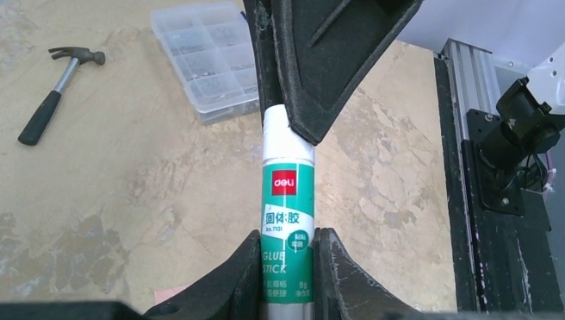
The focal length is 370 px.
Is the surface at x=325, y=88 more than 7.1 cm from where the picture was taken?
yes
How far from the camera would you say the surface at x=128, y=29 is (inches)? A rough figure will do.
24 in
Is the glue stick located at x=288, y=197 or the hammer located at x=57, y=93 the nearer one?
the glue stick
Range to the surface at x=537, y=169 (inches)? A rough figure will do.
22 in
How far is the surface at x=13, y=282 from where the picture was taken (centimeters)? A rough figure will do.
38 cm
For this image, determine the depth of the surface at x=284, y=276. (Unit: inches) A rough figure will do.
5 in
